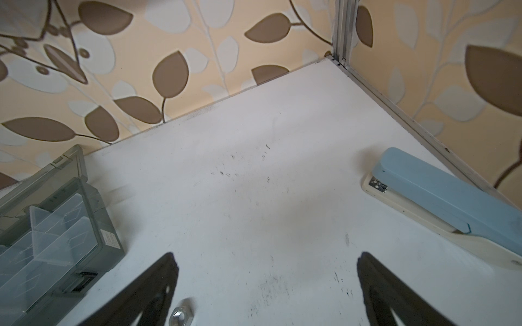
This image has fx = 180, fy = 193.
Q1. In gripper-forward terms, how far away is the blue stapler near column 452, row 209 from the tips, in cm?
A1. 8.5 centimeters.

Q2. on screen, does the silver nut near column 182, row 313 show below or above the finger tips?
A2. Below.

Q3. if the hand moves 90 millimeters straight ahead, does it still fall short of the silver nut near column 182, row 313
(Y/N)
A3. N.

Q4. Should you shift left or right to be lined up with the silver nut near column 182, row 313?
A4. Left.

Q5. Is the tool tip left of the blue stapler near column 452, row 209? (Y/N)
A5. Y.

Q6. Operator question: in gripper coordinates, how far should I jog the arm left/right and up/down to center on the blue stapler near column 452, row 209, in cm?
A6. Right: 19.1 centimeters / down: 3.8 centimeters.

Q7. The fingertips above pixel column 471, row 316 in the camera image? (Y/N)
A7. Y.

